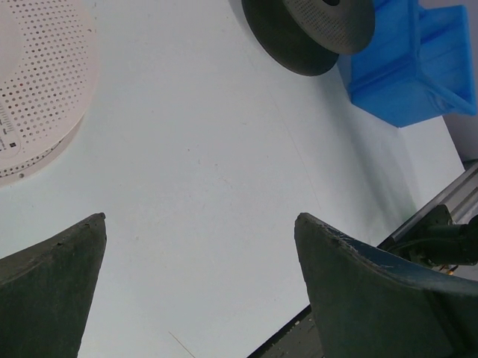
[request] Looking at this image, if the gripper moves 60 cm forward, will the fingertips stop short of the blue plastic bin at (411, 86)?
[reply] No
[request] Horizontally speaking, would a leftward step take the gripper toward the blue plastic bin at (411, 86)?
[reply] No
